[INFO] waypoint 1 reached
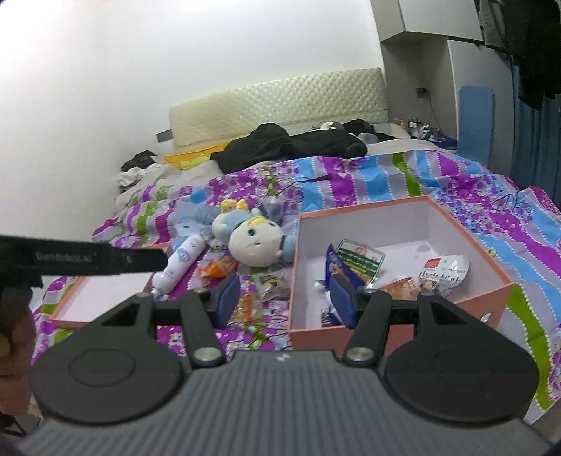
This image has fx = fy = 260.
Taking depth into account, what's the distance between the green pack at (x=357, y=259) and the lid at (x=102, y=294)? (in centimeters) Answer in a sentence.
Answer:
Measured in 3D, the distance from the green pack at (x=357, y=259) to the lid at (x=102, y=294) is 68.3 cm.
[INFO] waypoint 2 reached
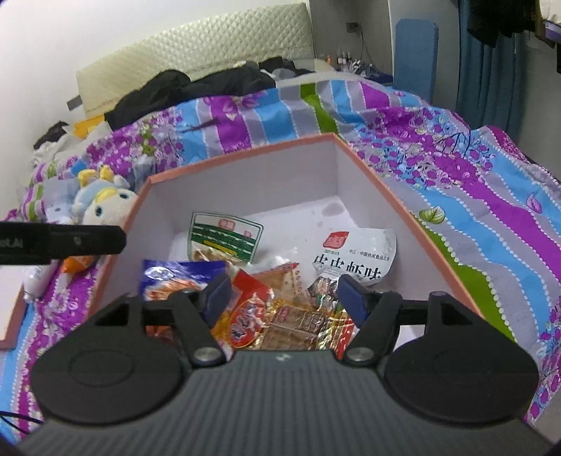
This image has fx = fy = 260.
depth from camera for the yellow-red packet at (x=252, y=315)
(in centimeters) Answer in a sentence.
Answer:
The yellow-red packet at (x=252, y=315) is at a depth of 25.0 cm.
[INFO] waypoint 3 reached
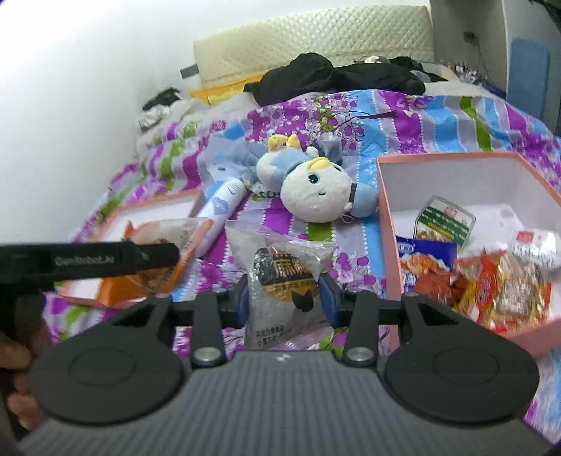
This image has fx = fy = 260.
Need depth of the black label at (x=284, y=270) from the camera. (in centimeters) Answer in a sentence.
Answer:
In camera coordinates, the black label at (x=284, y=270) has a depth of 12.7 cm.
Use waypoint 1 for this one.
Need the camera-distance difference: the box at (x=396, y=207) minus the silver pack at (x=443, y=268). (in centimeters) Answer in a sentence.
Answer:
With the silver pack at (x=443, y=268) set to zero depth, the box at (x=396, y=207) sits at 14.6 cm.
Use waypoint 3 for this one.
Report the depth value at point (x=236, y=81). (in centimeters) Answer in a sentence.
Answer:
Relative to the camera, point (x=236, y=81) sits at a depth of 177.2 cm.
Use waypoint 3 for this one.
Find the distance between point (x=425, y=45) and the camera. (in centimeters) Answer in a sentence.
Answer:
Judging by eye, point (x=425, y=45) is 140.1 cm from the camera.
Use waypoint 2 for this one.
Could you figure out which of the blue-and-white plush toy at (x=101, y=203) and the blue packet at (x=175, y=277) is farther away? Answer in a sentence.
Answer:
Measured from the camera, the farther of the blue-and-white plush toy at (x=101, y=203) and the blue packet at (x=175, y=277) is the blue-and-white plush toy.
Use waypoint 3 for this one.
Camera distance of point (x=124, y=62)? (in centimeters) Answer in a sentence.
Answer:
The scene depth at point (x=124, y=62) is 145.0 cm.
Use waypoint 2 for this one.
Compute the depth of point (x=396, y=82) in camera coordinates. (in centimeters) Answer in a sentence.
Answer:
Point (x=396, y=82) lies at roughly 149.4 cm from the camera.
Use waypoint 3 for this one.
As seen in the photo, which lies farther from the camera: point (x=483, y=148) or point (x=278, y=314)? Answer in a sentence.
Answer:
Seen from the camera, of point (x=483, y=148) and point (x=278, y=314) the further one is point (x=483, y=148).
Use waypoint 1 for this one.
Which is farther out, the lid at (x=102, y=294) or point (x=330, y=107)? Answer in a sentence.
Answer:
Of the lid at (x=102, y=294) and point (x=330, y=107), the one sitting further away is point (x=330, y=107).
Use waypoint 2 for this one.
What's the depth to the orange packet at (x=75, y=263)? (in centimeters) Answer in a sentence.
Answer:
The camera is separated from the orange packet at (x=75, y=263) by 35.8 cm.
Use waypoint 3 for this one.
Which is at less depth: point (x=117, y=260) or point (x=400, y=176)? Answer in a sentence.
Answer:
Of point (x=117, y=260) and point (x=400, y=176), the lower depth value goes to point (x=117, y=260).
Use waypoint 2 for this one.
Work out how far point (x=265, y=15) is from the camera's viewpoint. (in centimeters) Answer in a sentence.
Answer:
Looking through the camera, point (x=265, y=15) is about 143.3 cm away.
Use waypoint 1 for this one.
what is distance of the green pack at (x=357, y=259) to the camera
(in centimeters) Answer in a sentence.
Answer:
Looking through the camera, the green pack at (x=357, y=259) is about 51.0 cm away.
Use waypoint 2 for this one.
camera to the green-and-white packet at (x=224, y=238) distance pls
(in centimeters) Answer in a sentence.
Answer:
The camera sees the green-and-white packet at (x=224, y=238) at a depth of 35.4 cm.
